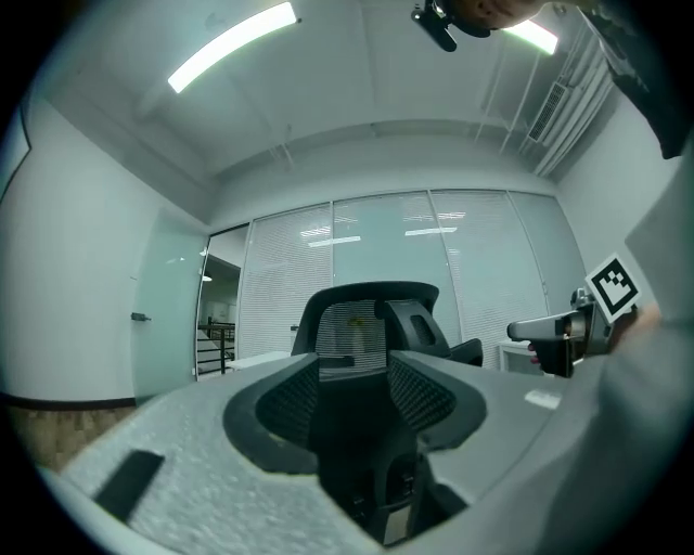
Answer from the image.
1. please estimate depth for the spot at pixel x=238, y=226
Approximately 6.4 ft
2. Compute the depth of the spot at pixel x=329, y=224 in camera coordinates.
Approximately 5.5 ft
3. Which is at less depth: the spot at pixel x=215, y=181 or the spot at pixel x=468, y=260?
The spot at pixel x=468, y=260
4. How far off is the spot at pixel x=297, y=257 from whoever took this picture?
Approximately 5.3 ft
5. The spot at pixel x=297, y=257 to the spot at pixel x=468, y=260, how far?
Approximately 5.5 ft
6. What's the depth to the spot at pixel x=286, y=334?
Approximately 4.7 ft
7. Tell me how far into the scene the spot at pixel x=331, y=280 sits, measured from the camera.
Approximately 4.9 ft
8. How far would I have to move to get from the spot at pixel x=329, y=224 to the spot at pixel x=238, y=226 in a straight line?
Approximately 4.4 ft
